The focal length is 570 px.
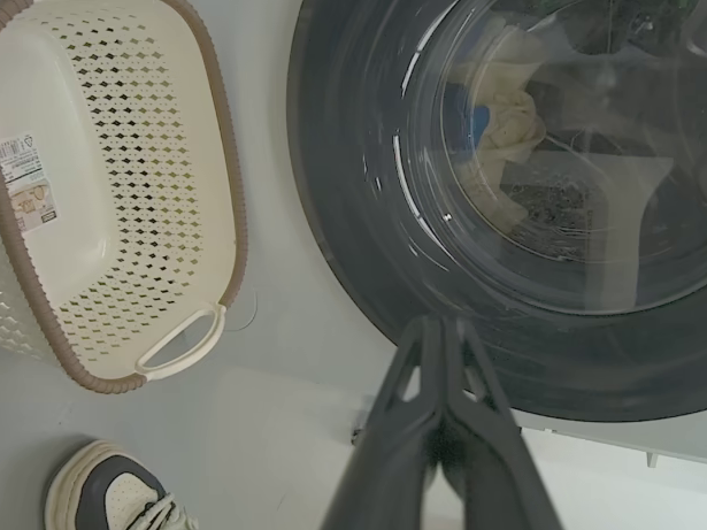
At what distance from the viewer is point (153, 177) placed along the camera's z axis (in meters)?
0.570

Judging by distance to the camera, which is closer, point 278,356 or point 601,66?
point 601,66

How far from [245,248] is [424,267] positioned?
0.187 m

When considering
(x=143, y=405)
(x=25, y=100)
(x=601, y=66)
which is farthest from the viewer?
(x=143, y=405)

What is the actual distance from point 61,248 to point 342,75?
33.6cm

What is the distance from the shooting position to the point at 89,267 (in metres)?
0.599

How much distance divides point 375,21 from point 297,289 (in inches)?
10.73

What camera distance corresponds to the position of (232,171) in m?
0.550

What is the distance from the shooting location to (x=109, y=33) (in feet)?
1.593

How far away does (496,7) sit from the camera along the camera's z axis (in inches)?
16.64

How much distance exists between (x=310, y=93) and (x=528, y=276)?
0.258 m

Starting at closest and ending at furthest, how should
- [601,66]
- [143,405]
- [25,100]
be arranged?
[601,66] → [25,100] → [143,405]

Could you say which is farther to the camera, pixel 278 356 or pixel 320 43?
pixel 278 356

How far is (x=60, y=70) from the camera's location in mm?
526

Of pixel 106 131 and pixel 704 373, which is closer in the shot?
pixel 704 373

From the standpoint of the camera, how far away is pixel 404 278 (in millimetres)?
505

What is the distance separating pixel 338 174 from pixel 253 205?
0.383 ft

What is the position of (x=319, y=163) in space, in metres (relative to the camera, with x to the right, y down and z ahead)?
(-0.028, -0.085, 0.478)

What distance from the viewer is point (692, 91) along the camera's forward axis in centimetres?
39.6

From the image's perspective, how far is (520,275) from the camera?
0.526 metres

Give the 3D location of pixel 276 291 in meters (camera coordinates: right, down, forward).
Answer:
(-0.077, 0.027, 0.594)

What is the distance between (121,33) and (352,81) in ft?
0.647

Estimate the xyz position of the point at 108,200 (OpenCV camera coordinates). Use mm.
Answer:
(-239, -64, 589)
